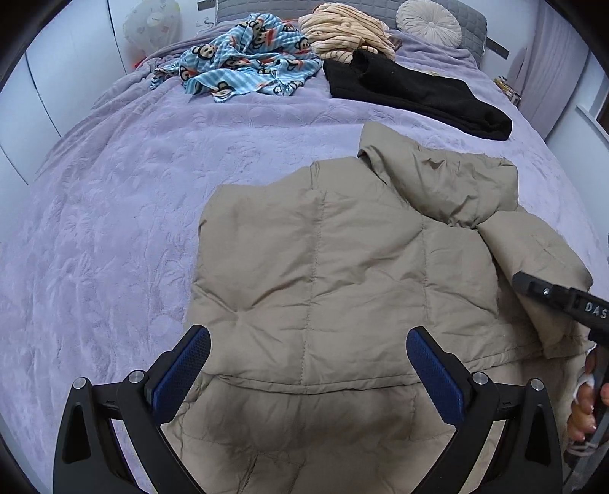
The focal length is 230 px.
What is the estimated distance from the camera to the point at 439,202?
224mm

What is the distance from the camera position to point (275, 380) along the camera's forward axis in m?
0.152

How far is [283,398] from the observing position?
0.157 meters

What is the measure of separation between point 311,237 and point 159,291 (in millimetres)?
165

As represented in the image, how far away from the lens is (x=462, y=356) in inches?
6.29

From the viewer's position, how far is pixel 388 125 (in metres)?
0.355

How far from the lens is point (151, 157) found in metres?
0.302

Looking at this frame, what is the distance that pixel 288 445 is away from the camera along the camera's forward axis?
143 mm

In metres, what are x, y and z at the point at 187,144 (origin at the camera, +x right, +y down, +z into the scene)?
(-0.189, -0.184, 0.308)

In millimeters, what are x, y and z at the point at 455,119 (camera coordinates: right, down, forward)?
(343, -326, 391)

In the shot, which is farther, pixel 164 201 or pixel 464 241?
pixel 164 201

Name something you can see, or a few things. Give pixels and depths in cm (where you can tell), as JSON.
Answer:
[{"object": "striped cream garment", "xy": [342, 30]}, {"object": "sleeve", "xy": [533, 250]}, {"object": "blue monkey-print cloth", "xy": [243, 68]}, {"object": "round cushion", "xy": [428, 16]}, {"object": "beige puffer jacket", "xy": [342, 274], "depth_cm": 18.7}, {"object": "purple bedspread", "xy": [113, 227], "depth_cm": 23.9}]

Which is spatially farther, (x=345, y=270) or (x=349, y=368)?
(x=345, y=270)

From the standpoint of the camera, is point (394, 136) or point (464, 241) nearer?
point (464, 241)

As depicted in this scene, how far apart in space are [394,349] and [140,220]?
0.316 m

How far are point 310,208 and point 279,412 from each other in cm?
17.1

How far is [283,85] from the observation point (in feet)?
1.264

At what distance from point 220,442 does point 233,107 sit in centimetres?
46.4
